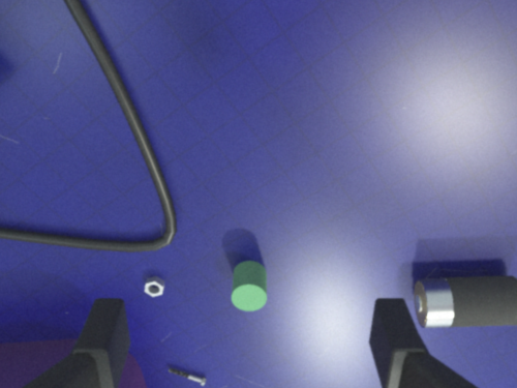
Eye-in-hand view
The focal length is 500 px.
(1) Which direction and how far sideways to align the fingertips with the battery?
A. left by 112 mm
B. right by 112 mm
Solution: B
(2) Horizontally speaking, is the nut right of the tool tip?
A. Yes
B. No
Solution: B
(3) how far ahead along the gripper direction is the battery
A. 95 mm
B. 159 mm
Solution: A
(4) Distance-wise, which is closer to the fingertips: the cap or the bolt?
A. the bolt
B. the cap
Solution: B
